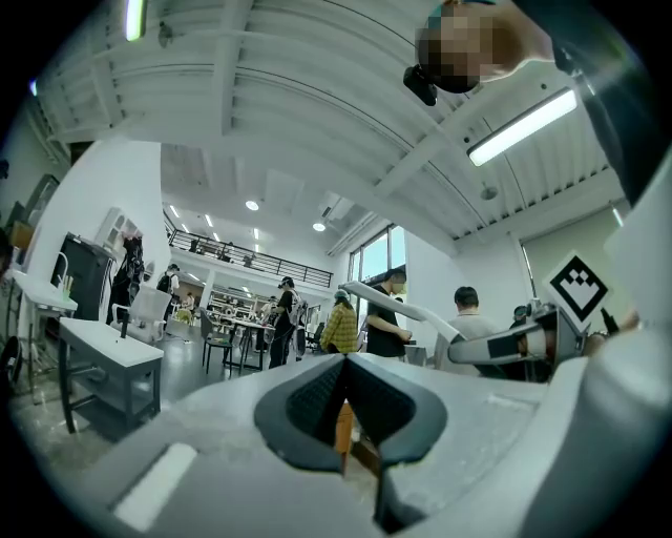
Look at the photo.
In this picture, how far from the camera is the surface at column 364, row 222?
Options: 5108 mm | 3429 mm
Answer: 5108 mm
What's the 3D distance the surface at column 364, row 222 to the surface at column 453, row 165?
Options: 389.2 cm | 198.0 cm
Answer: 389.2 cm
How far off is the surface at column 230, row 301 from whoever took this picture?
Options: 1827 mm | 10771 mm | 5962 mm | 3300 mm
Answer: 5962 mm
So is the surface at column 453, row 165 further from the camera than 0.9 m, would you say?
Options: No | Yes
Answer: Yes
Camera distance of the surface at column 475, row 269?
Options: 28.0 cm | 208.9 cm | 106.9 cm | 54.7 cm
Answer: 208.9 cm
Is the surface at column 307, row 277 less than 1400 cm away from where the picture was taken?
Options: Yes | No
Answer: Yes
